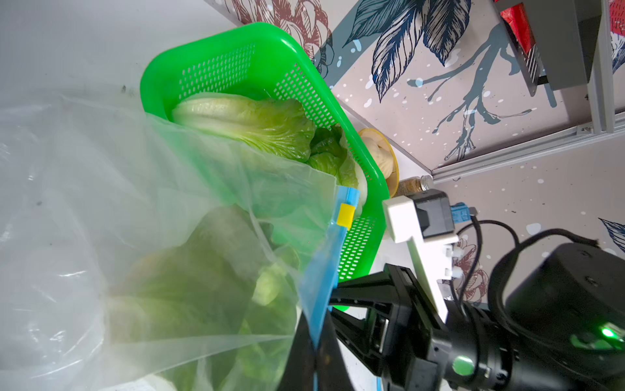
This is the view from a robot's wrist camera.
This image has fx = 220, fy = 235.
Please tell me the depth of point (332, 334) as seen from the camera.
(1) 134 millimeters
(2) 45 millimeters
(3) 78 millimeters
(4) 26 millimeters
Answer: (3)
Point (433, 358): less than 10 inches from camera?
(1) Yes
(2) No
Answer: (1)
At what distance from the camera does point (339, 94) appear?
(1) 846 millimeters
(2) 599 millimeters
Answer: (2)
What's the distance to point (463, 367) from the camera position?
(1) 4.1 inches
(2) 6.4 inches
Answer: (2)
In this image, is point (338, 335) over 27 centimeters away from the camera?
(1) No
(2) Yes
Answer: (1)
